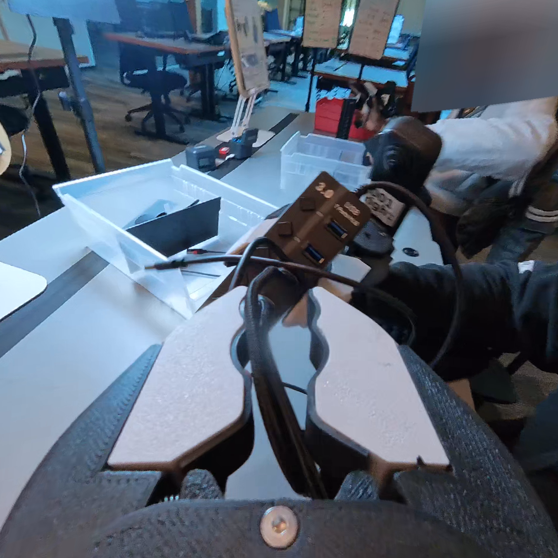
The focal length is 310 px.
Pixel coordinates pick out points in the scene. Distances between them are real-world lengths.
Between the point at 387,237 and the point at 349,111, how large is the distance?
3.491 ft

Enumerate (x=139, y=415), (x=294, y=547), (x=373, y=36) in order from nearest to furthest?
(x=294, y=547) < (x=139, y=415) < (x=373, y=36)

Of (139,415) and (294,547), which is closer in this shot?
(294,547)

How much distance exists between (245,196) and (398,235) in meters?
0.367

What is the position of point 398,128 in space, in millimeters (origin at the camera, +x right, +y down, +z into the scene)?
(85, -104, 235)

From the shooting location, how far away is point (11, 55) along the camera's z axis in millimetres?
1633

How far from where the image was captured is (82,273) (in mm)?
492

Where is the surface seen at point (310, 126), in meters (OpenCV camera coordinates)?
(0.142, -0.671, 1.493)

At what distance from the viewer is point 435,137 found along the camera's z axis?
0.231m

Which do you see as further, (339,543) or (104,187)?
(104,187)

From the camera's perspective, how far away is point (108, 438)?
6.4 cm

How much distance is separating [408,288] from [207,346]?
1.165ft

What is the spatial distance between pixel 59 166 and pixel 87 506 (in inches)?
107.79

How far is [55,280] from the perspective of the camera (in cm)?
47.3

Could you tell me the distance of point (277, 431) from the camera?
0.093m

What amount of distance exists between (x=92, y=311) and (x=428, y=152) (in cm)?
43.7

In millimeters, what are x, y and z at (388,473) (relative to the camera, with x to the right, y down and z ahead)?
(22, 39, 58)

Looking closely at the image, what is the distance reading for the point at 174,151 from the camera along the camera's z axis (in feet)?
10.108

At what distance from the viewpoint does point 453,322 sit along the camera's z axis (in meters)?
0.303

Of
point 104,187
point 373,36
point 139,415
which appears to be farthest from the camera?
point 373,36

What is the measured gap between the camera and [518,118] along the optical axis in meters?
0.793

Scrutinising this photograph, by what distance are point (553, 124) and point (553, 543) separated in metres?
1.034
